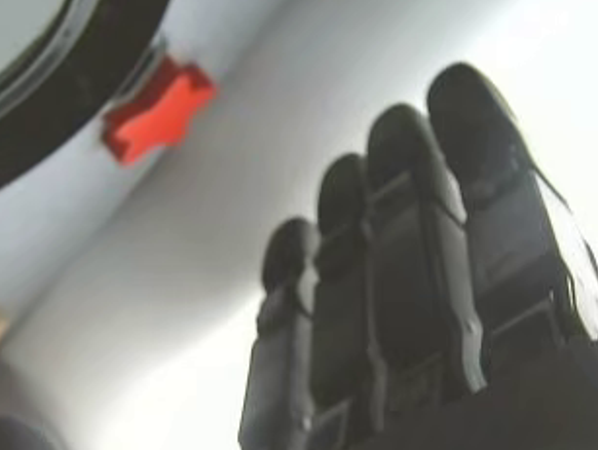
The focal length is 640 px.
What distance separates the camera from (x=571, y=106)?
1.072ft

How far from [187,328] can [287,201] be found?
111 mm

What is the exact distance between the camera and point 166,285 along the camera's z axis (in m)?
0.409

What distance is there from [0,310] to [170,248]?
0.111m

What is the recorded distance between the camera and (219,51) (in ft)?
1.083

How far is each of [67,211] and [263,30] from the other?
13.9 centimetres

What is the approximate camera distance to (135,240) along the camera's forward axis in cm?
40.5

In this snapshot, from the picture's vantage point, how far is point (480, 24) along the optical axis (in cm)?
32.7

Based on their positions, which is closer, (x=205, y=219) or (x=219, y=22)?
(x=219, y=22)

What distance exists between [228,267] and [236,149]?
0.072 meters

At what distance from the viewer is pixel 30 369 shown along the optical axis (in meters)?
0.456

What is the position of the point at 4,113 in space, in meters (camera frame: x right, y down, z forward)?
(-0.104, -0.038, 0.239)

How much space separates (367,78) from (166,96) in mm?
106

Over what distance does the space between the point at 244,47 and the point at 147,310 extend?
176 millimetres

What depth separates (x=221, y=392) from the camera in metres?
0.422

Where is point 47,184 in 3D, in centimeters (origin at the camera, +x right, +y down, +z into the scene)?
(-11.9, -1.8, 31.4)

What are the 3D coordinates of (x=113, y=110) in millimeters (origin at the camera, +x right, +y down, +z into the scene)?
(-80, -48, 293)

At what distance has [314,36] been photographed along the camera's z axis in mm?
346

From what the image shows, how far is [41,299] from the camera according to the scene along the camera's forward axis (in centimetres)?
43.0
